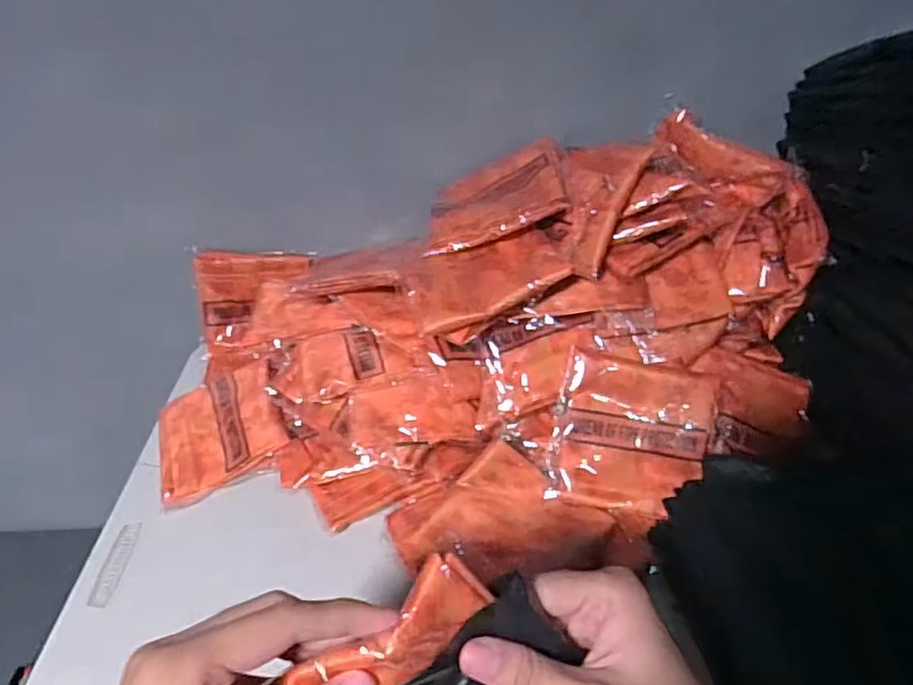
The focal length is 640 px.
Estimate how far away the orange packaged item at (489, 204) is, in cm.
56.8
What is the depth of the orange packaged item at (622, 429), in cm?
53.3
